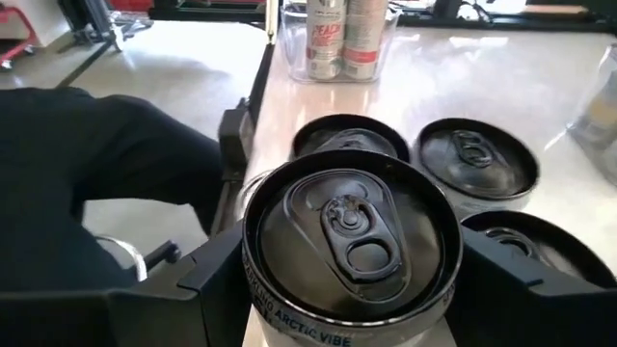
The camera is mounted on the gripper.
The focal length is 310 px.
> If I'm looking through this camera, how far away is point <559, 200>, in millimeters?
344 mm from the camera.
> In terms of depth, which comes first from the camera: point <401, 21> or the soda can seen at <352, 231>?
It looks like the soda can seen at <352, 231> is nearer.
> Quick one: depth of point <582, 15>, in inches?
Approximately 28.3 in.
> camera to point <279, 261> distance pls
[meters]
Its depth is about 0.078 m.
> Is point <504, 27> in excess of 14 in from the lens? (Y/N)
Y
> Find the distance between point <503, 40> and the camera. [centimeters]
I'd say 63.9 cm.
